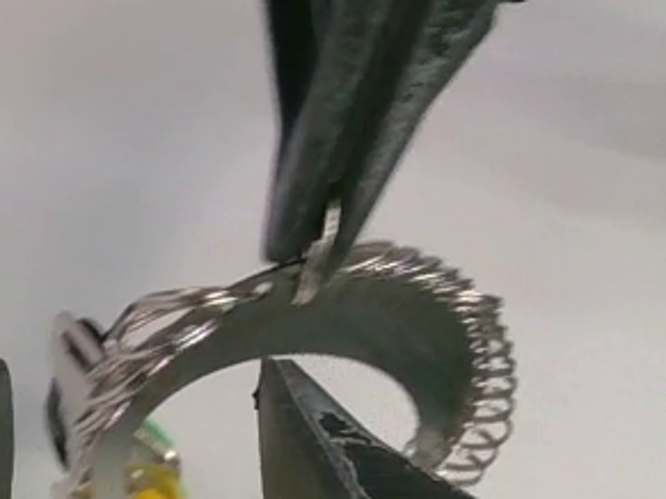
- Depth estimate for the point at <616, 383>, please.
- 15.9 inches.
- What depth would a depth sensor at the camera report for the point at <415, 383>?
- 8.7 inches.
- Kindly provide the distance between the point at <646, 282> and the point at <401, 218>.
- 4.1 inches.
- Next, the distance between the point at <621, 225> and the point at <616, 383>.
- 3.3 inches.
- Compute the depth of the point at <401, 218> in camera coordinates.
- 18.0 inches.
